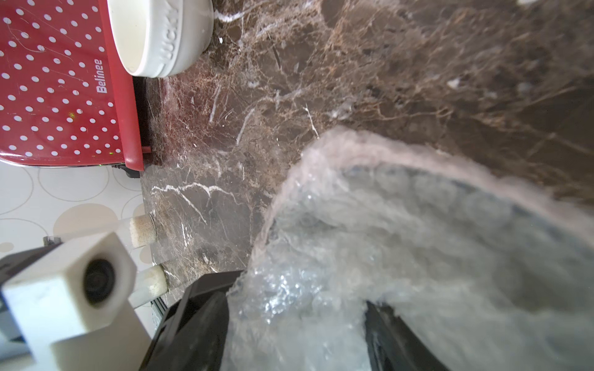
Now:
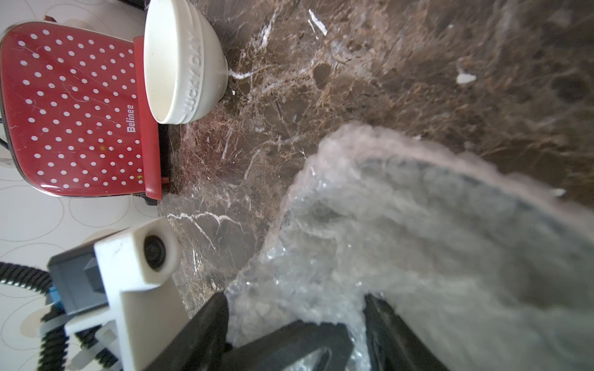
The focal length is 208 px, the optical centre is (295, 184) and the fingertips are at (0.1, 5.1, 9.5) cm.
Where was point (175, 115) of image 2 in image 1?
[149, 69]
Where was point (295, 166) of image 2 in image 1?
[297, 126]
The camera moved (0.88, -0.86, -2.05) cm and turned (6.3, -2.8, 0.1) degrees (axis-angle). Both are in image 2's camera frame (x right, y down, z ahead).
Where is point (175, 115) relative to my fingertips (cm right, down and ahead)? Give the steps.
Same point in image 1: (149, 69)
Lens distortion: small, but non-square pixels can throw off triangulation
Depth ≈ 20.1 cm
Right of the camera ≈ -11.6 cm
Down from the camera ≈ -6.2 cm
From the fingertips = (right, down, depth) - fingertips = (-11.6, -6.2, 20.1) - (0.1, 5.1, 9.5) = (-11.7, -11.3, 10.6) cm
Between the fingers? no
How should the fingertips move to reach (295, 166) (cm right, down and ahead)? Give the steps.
Same point in image 1: (297, 126)
Lens distortion: small, but non-square pixels can throw off triangulation
Depth ≈ 17.7 cm
Right of the camera = (x - centre x) * depth / focal length = (295 - 295) * 17.7 / 208 = 0.0 cm
Down from the camera = (y - centre y) * depth / focal length = (166 - 184) * 17.7 / 208 = -1.5 cm
From the fingertips = (right, down, depth) - fingertips = (0.0, -1.5, 17.7) - (0.1, 5.1, 9.5) = (-0.1, -6.6, 8.2) cm
Between the fingers? no
